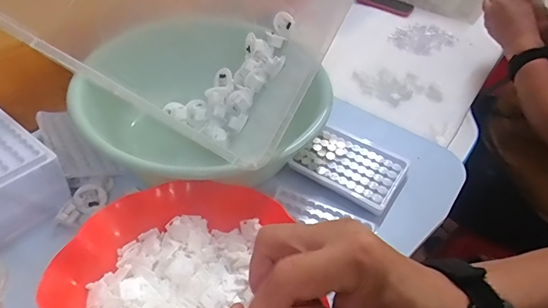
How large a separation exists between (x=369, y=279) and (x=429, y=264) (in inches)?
2.98

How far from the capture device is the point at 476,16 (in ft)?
3.494

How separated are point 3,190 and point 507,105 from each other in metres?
0.854

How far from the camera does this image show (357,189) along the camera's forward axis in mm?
498

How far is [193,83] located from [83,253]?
0.336 m

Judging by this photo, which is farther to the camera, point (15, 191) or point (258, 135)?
point (258, 135)

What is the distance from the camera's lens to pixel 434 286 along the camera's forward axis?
0.225 metres

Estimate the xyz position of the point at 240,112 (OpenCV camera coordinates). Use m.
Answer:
(-0.042, -0.052, 0.505)

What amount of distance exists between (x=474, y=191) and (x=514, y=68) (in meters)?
0.244

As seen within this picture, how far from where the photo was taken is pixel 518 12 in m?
0.671

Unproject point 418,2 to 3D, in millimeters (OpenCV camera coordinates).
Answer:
(383, -404, 1083)

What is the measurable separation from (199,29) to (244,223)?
0.317m

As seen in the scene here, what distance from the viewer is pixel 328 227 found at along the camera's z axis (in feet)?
0.748

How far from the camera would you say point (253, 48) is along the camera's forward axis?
531 mm

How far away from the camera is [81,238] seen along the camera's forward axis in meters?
0.361

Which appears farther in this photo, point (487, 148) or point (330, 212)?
point (487, 148)

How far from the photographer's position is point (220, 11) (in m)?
0.573

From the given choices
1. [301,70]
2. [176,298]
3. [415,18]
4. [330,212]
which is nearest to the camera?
[176,298]

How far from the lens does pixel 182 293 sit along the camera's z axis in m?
0.367

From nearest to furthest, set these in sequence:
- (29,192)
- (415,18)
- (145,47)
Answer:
(29,192), (145,47), (415,18)

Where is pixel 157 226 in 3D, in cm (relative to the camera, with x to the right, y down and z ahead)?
(-11.7, 7.3, 41.1)

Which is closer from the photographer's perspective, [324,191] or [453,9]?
[324,191]

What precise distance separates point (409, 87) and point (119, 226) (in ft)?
1.925
